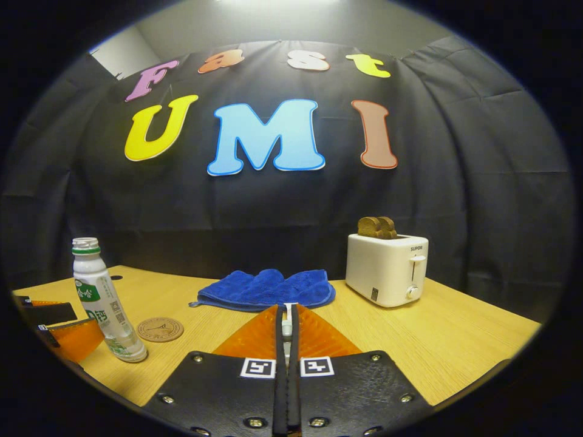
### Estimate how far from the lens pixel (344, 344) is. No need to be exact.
8 cm

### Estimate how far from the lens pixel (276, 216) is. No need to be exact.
59 cm

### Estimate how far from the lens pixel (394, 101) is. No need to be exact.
66 cm

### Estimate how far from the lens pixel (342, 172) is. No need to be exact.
61 cm

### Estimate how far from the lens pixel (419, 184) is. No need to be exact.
62 cm

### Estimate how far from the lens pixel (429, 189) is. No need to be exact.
59 cm

